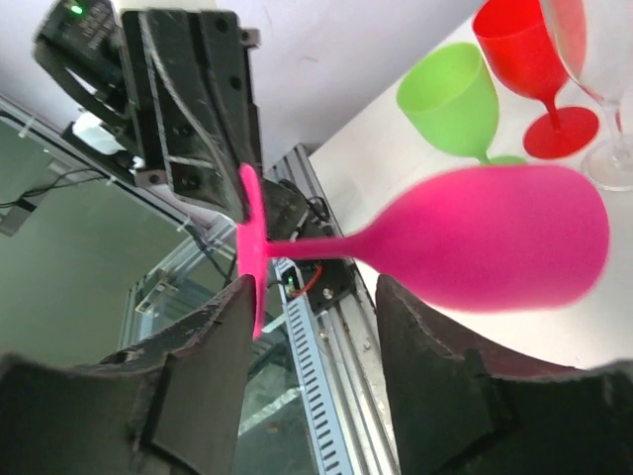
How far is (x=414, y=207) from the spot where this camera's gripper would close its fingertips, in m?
0.06

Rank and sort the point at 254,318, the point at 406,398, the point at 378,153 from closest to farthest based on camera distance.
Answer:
1. the point at 406,398
2. the point at 254,318
3. the point at 378,153

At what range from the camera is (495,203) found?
174 mm

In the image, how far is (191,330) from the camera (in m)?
0.09

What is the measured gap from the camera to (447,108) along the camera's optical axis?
0.33 metres

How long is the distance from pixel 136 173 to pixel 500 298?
21.1cm

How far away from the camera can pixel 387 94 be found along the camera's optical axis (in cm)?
69.5

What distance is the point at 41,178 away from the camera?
69.7 centimetres

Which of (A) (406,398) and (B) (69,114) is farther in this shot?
(B) (69,114)

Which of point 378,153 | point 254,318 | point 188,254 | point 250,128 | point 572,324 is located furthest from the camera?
point 188,254

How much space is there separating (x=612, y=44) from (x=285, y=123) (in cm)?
58.6

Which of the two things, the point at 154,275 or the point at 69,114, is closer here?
the point at 69,114

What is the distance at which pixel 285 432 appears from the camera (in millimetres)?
458

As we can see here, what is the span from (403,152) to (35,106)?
610 millimetres

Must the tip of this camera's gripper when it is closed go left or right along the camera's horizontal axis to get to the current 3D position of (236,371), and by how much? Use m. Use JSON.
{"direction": "left", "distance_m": 0.022}

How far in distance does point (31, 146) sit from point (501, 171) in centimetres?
77.3

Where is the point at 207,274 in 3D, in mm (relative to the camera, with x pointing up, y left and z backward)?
(-85, 257, -884)

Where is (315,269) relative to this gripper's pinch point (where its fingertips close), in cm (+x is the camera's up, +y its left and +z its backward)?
(-3.0, 0.5, -41.3)

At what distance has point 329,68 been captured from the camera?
72.6cm

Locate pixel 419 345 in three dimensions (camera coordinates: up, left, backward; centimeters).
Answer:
(-2.4, -2.3, -8.7)

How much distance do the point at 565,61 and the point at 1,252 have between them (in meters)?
1.78

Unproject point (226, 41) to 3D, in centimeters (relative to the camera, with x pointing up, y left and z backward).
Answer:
(10.6, 5.0, -20.6)

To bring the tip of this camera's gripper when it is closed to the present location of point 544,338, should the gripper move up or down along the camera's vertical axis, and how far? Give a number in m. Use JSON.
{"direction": "down", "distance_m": 0.073}

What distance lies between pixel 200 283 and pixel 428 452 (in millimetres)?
867

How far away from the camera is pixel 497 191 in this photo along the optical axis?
0.18 meters

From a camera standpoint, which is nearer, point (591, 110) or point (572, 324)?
point (572, 324)

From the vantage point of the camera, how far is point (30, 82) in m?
0.62
